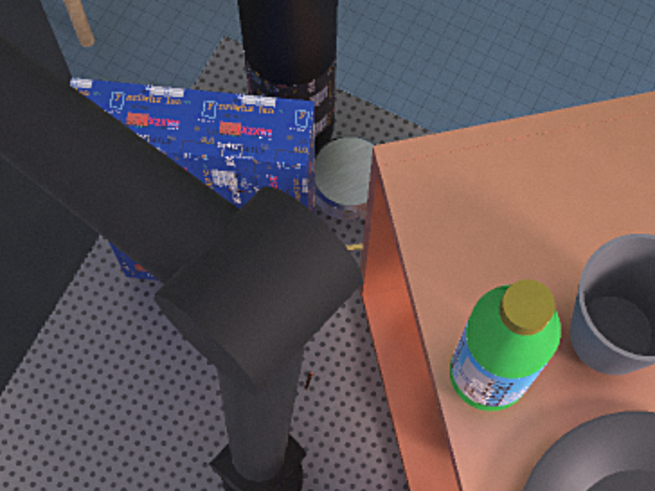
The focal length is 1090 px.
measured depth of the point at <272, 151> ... 83.4 cm
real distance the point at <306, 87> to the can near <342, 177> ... 12.5 cm
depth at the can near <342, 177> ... 112.2 cm
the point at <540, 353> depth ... 64.2 cm
